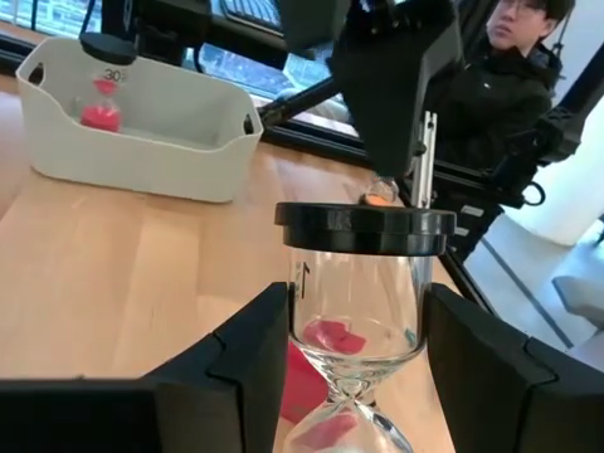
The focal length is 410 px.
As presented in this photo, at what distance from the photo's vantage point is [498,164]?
734 millimetres

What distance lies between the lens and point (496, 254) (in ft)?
8.620

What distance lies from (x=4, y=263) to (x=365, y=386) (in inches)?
10.77

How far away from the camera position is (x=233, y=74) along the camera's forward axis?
2.936 feet

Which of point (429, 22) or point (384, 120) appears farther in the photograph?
point (429, 22)

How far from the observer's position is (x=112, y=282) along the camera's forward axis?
28.9 cm

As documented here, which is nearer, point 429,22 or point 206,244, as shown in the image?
point 429,22

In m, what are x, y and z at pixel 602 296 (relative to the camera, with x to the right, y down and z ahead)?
(0.498, 0.116, 0.650)

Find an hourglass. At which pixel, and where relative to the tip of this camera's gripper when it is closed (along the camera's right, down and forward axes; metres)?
(354, 330), offset (-0.003, 0.003, -0.018)

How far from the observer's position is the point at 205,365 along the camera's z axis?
6.3cm

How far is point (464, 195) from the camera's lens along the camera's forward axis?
691mm

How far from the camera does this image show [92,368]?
235 mm

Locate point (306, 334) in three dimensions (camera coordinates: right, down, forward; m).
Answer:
(0.001, 0.025, 0.095)

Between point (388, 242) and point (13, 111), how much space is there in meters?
0.467

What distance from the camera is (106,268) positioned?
0.297m

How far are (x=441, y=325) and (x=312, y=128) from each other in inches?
22.11

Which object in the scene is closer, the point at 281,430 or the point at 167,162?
the point at 281,430

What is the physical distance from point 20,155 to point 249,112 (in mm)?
214
